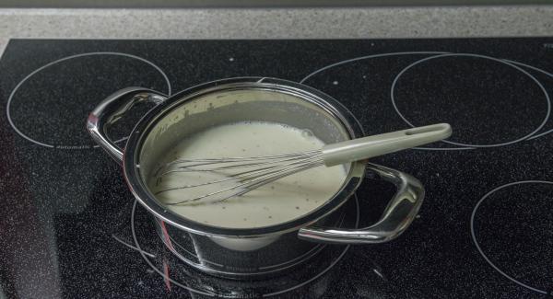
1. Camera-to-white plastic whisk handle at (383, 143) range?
83.3 centimetres.
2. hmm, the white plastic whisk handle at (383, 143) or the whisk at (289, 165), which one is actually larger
The whisk.
